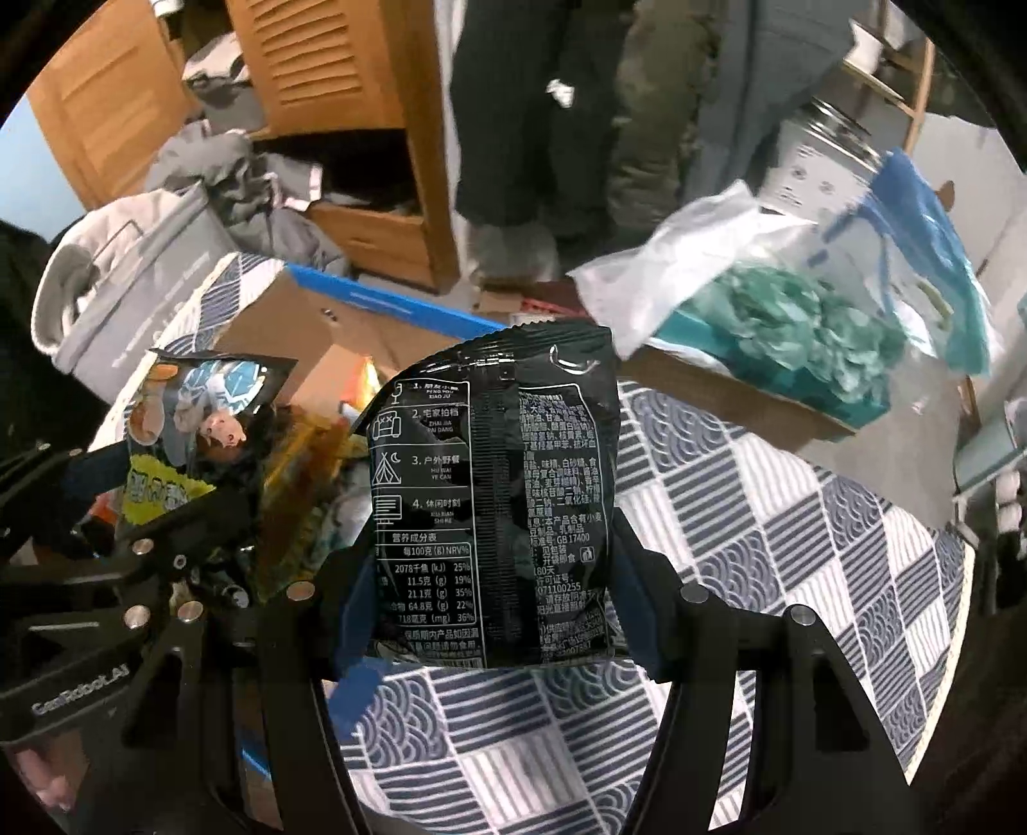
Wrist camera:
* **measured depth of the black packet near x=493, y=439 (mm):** 106
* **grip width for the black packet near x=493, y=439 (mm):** 65
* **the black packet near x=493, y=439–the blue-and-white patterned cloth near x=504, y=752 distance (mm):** 253
